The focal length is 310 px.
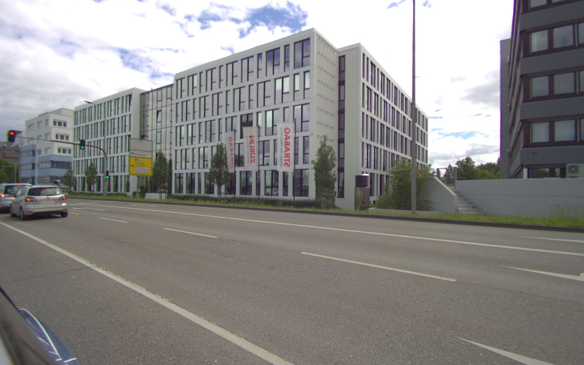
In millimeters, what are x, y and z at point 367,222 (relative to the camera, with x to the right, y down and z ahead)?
(2723, 1406, 11041)

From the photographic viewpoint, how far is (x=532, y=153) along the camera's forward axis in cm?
2275

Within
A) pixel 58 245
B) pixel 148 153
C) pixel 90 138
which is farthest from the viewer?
pixel 90 138

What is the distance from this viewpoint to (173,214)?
613 inches

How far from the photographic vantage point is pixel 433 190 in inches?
692

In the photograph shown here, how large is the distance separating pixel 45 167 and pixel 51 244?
90.0 meters

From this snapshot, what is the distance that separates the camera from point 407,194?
1840 cm

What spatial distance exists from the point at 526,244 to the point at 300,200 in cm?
2666

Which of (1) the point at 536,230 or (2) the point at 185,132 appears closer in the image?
(1) the point at 536,230

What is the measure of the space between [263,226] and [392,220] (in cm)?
483

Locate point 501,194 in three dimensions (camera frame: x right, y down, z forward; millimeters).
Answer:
(10714, 614, 15738)

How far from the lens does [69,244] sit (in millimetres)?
7750

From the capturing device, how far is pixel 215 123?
4127cm

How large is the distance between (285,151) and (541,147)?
19.0 metres

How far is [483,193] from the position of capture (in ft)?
54.5

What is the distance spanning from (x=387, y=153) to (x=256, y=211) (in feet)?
110

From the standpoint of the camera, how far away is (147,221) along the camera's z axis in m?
12.7

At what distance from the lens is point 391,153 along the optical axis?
4680 cm

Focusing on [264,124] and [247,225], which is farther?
[264,124]

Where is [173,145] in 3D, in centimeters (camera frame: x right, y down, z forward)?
(-1817, -547, 4645)

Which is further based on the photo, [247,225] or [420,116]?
[420,116]

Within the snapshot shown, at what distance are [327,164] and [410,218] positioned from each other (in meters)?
11.8

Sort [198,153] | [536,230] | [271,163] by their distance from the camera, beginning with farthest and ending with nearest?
[198,153], [271,163], [536,230]
